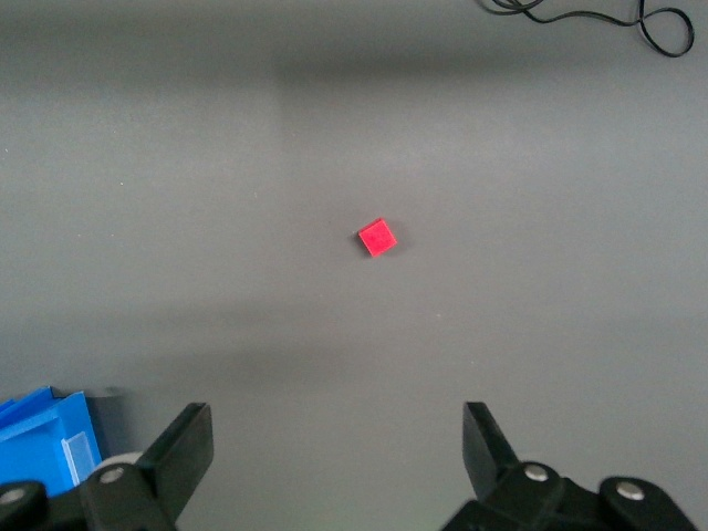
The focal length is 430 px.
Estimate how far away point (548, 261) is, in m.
0.579
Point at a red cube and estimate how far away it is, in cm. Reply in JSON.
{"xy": [376, 236], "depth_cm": 55.6}
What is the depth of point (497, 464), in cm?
11.2
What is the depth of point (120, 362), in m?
0.592
